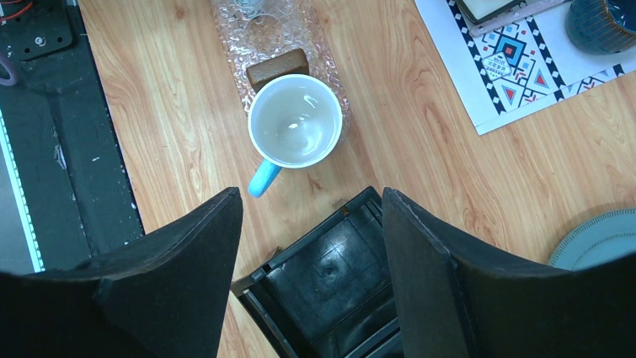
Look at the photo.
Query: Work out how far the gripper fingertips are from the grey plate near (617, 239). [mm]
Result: 431
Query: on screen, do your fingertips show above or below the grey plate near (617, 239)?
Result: above
